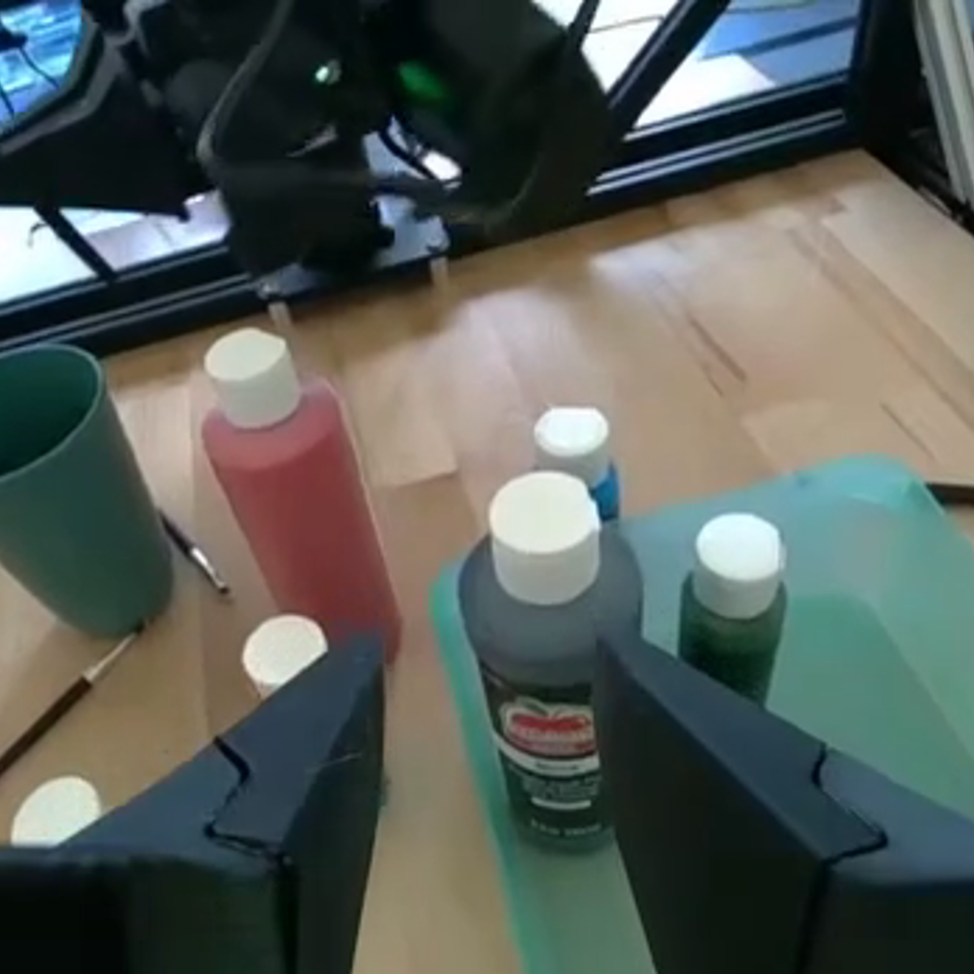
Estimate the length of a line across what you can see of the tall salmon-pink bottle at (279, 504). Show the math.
Actual size ≈ 4.6 cm
Opposite edges: (236, 518), (360, 481)
Size in the image = √((360 - 236)² + (518 - 481)²) = 129 px
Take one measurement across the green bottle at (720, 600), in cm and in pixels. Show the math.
Actual size ≈ 3.2 cm
Opposite edges: (684, 592), (785, 615)
Size in the image = √((785 - 684)² + (615 - 592)²) = 104 px
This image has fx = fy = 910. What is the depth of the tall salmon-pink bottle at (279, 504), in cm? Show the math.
Depth = focal length × actual size / size in the image = 910 × 4.6 / 129 = 32.4 cm
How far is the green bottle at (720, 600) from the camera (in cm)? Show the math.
Depth = focal length × actual size / size in the image = 910 × 3.2 / 104 = 28.0 cm
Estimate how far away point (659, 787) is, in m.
0.084
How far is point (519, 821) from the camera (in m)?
0.340
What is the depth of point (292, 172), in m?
0.279
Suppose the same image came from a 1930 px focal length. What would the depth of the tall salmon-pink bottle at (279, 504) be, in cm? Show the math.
Depth = focal length × actual size / size in the image = 1930 × 4.6 / 129 = 68.8 cm
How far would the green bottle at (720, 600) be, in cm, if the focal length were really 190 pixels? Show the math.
Depth = focal length × actual size / size in the image = 190 × 3.2 / 104 = 5.8 cm
